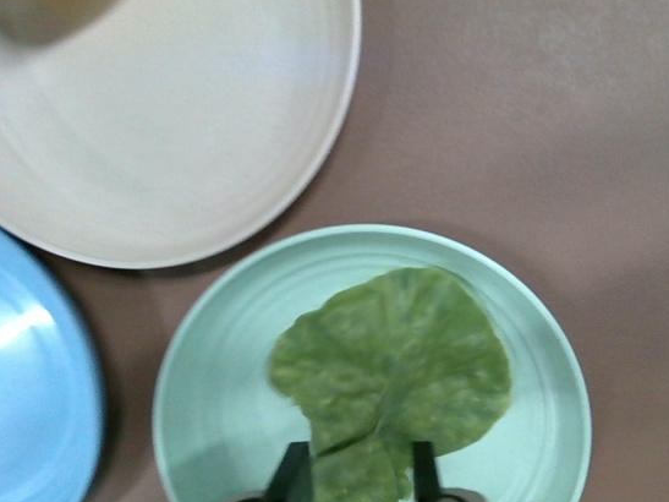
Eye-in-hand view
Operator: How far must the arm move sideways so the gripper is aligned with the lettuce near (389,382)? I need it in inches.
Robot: 0.4 inches to the right
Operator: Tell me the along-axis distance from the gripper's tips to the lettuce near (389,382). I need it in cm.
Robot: 5.2 centimetres
